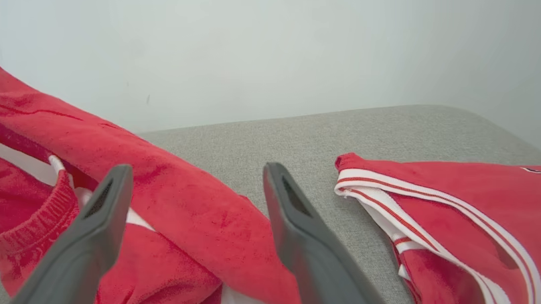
### From where this photo was taken, how far away is the spot at <32, 131>? Reply in plain English.
Its depth is about 19.1 centimeters.

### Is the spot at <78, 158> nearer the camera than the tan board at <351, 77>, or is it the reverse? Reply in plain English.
I don't see the tan board anywhere in the frame.

### Distance from camera: which is greater, the jersey at <483, 213> or the spot at <93, 260>? Reply in plain English.
It would be the jersey at <483, 213>.

### Give the pixel coordinates of any garment.
<61, 126>

### Report the depth value at the spot at <433, 276>. Reply in plain English.
21.4 centimeters.

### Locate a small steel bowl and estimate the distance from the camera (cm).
I can't find the small steel bowl in this picture.

